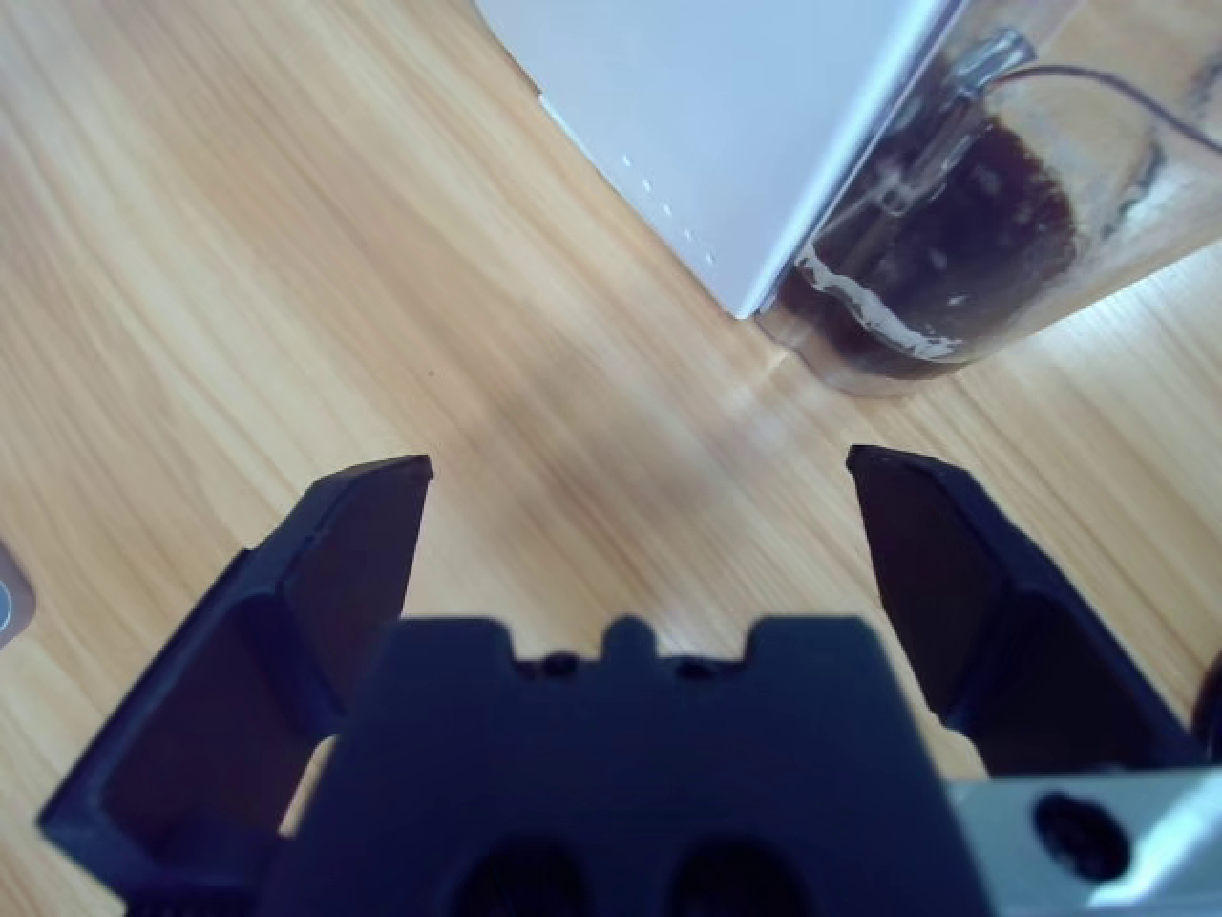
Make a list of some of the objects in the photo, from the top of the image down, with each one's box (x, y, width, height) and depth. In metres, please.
1. clear cup with dark liquid: [758, 0, 464, 395], 0.117 m
2. black round object: [1033, 793, 99, 90], 0.047 m

